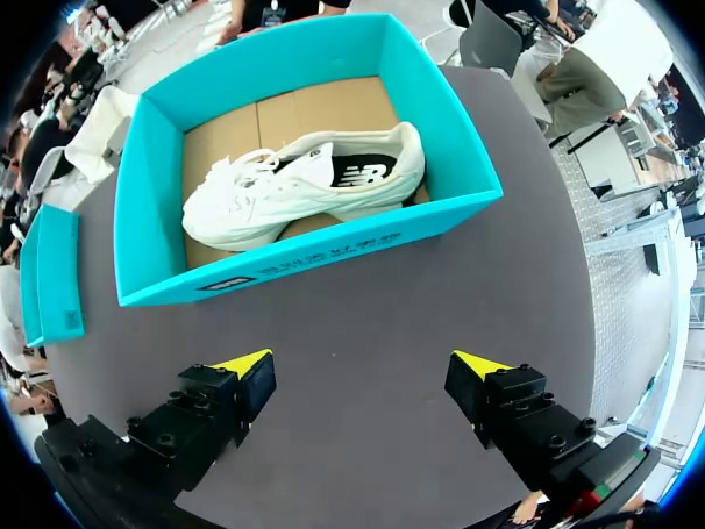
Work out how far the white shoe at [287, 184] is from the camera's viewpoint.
0.196 meters
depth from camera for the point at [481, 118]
0.335 meters
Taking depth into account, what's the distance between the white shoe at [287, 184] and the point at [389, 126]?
0.212 meters
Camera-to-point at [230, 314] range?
0.296 meters
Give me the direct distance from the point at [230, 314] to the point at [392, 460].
0.318 meters
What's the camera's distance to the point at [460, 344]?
0.296 meters
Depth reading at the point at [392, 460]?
0.277 meters
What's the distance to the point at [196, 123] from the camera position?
0.305 meters
